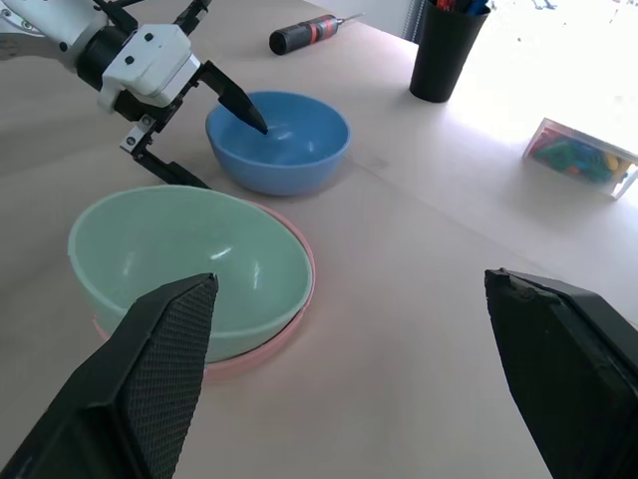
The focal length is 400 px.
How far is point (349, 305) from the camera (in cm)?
29.7
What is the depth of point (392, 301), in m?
0.304
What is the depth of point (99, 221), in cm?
23.0
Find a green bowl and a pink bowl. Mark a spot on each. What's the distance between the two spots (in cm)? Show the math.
Green bowl: at (145, 239), depth ≈ 26.2 cm
Pink bowl: at (217, 371), depth ≈ 24.9 cm
Difference across the image ≈ 9.9 cm
Depth difference = 26.2 - 24.9 = 1.3 cm
Straight-line distance = √(difference across the image² + depth difference²) = √(9.9² + 1.3²) = 10.0 cm
